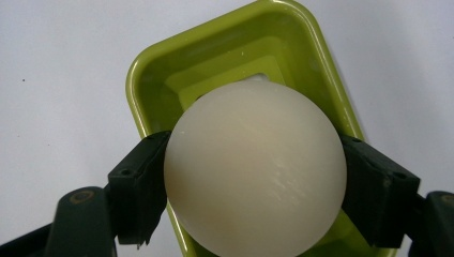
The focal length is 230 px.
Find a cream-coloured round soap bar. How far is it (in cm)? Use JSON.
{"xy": [256, 172], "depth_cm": 7.1}
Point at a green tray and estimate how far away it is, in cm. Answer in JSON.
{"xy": [262, 42], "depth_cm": 12.0}
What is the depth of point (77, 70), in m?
0.147
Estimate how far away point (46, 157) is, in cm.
14.9
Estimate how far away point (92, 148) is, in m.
0.145
